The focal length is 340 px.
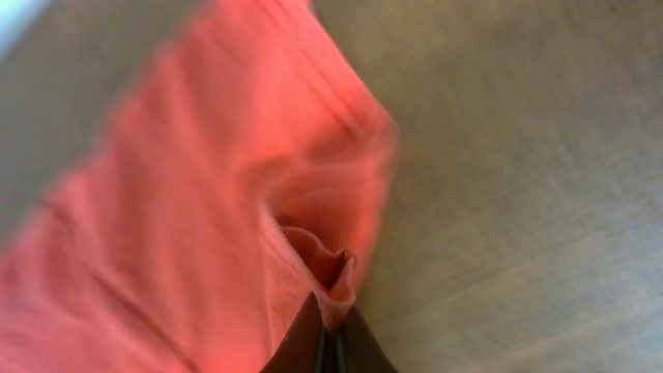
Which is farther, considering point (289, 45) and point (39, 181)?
point (39, 181)

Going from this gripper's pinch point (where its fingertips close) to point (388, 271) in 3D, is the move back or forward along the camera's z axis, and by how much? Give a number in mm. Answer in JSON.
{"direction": "forward", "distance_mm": 23}

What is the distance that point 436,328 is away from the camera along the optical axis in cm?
11.4

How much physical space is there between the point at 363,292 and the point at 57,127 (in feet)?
0.571

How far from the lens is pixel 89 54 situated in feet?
0.534

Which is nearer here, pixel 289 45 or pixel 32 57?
pixel 289 45

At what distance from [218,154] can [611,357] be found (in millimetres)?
138

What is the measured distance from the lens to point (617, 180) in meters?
0.095

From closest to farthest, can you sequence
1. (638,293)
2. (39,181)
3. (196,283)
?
1. (638,293)
2. (196,283)
3. (39,181)

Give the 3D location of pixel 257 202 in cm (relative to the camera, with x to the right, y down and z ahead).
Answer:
(-2.4, 0.6, 11.4)

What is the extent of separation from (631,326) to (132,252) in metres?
0.171

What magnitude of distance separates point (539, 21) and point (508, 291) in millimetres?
84

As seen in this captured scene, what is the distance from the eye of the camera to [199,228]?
125mm

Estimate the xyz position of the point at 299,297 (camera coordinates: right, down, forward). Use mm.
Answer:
(-10, 39, 117)

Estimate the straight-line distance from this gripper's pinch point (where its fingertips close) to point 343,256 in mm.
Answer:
21

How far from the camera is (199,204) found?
4.88 inches

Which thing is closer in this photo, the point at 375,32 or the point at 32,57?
the point at 375,32

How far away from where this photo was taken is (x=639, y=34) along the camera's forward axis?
0.093 m

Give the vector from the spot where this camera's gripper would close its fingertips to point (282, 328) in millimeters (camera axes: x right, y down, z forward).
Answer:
(-17, 17, 27)

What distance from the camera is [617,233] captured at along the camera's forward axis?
0.096 metres

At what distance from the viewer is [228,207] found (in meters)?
0.119

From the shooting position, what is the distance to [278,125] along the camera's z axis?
0.112 meters

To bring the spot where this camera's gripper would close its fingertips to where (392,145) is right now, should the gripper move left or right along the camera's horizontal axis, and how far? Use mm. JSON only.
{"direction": "right", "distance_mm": 21}

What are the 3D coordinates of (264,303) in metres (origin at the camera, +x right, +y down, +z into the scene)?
(-0.023, 0.042, 0.120)

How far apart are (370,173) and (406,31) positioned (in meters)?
0.051

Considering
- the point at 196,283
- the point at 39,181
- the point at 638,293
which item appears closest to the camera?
the point at 638,293

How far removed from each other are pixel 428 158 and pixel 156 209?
104 millimetres
